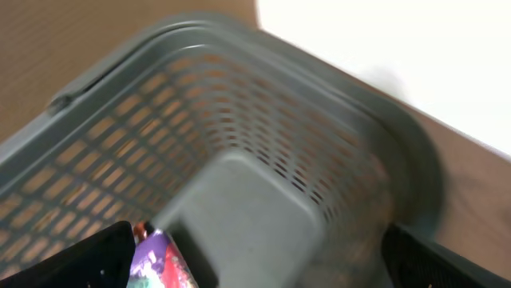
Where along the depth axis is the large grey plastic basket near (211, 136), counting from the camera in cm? 40.8
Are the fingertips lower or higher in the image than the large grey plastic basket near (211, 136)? lower
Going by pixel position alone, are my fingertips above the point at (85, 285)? yes
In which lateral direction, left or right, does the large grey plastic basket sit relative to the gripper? left
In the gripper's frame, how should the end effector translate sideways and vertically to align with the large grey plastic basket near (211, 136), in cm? 7.1 to the left, 9.6 down
